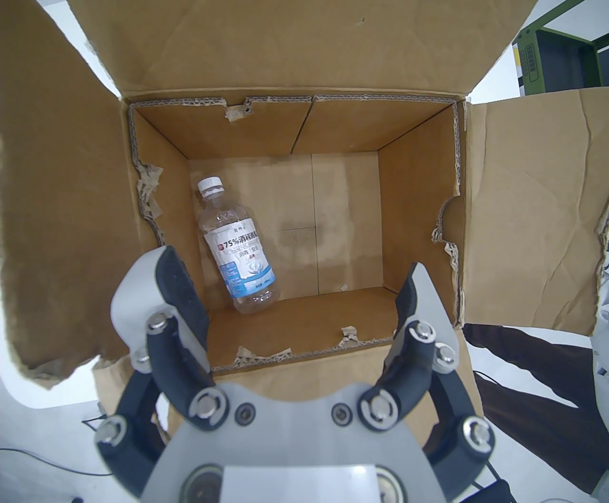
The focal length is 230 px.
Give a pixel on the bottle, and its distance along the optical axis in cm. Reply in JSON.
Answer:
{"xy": [238, 252], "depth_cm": 27.7}

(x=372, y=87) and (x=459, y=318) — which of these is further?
(x=459, y=318)

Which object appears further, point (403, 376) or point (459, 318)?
point (459, 318)

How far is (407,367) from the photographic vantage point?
0.073 m

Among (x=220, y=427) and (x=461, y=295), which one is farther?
(x=461, y=295)

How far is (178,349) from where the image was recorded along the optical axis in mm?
73

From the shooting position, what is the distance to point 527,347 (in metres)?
0.741

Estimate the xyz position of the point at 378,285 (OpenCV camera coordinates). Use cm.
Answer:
(14.2, 5.6, 39.1)

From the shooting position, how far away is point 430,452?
0.212 ft

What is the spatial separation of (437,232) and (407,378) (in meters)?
0.245

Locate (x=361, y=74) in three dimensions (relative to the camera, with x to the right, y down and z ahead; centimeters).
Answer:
(5.3, -14.5, 17.8)

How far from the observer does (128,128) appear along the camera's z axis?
176mm

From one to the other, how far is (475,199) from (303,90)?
0.203 m

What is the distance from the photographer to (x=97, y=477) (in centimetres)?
93.7

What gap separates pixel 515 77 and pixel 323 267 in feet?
1.742

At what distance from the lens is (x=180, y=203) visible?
275 mm

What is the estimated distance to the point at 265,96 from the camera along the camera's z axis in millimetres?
192

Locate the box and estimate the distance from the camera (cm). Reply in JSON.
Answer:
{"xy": [419, 191], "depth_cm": 28.8}

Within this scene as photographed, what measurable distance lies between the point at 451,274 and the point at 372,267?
0.141 m
